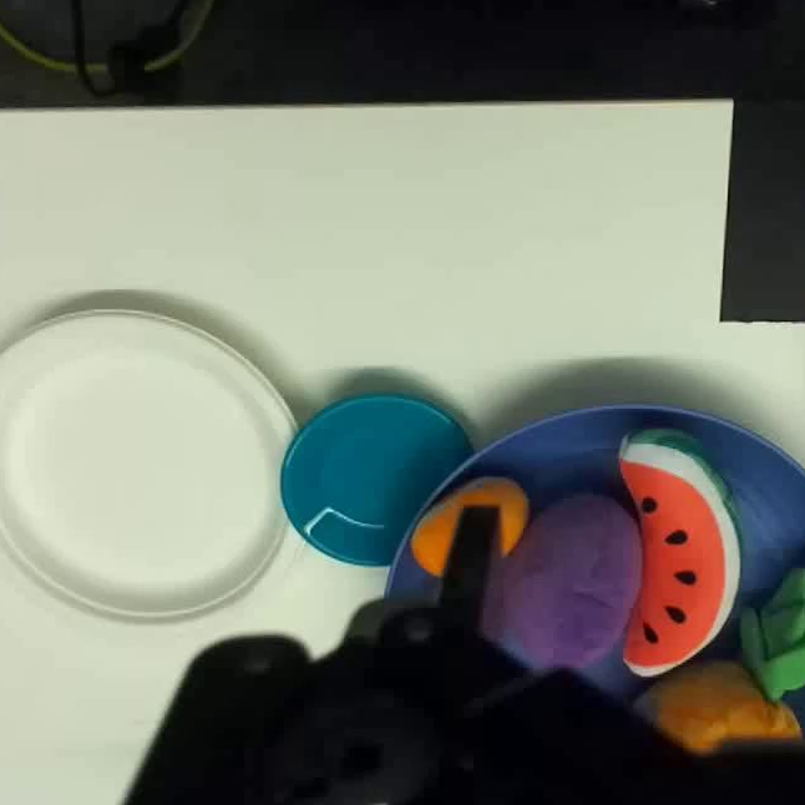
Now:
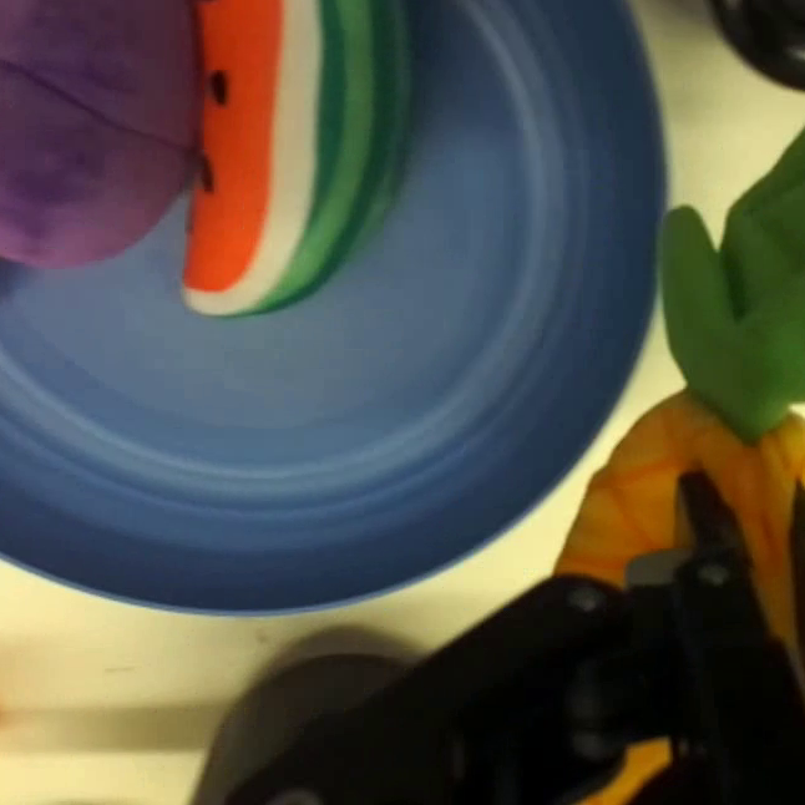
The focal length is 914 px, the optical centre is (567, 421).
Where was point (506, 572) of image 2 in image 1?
hidden
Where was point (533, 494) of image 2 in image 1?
hidden
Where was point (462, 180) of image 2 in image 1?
[746, 591]
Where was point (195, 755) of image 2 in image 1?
out of view
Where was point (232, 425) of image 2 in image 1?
hidden
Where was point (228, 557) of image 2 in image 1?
hidden
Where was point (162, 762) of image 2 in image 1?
out of view
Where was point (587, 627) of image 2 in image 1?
on the gripper
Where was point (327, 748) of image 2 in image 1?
on the gripper
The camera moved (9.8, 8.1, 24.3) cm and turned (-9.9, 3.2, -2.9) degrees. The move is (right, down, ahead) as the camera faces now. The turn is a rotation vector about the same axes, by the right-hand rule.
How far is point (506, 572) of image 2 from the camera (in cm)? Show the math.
Match in image 1: hidden, so can't triangulate
Depth ≈ 34.1 cm
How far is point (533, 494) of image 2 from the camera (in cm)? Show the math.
Match in image 1: hidden, so can't triangulate
Depth ≈ 28.5 cm
